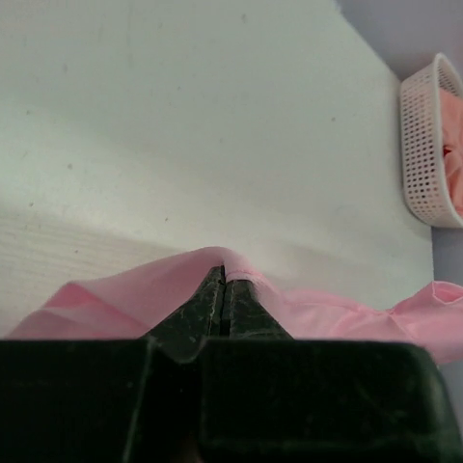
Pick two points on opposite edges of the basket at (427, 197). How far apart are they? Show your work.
True size: about 32.0 cm
Opposite edges: (429, 65), (445, 227)
Size in the image = sqrt((445 - 429)^2 + (227 - 65)^2) = 163 px
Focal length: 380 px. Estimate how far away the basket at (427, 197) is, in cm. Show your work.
Distance from the camera = focal length * true size / size in the image = 380 * 32.0 / 163 = 74.6 cm
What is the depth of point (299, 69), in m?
0.52
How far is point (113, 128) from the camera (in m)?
0.32
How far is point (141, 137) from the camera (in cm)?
33.4
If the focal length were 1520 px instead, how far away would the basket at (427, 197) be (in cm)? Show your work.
Distance from the camera = focal length * true size / size in the image = 1520 * 32.0 / 163 = 298.4 cm
